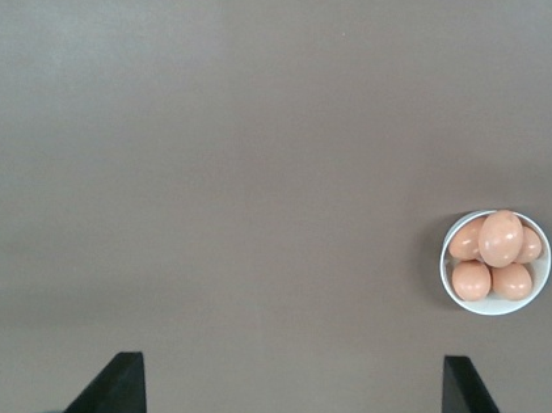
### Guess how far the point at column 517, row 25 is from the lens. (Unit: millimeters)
504 millimeters from the camera.

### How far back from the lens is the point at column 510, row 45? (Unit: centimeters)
The camera is 51.0 centimeters from the point at column 510, row 45.

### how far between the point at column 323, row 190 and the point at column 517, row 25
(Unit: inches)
~10.8 inches

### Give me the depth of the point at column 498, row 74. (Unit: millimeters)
The depth is 519 millimeters.

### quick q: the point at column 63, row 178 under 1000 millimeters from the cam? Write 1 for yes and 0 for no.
1

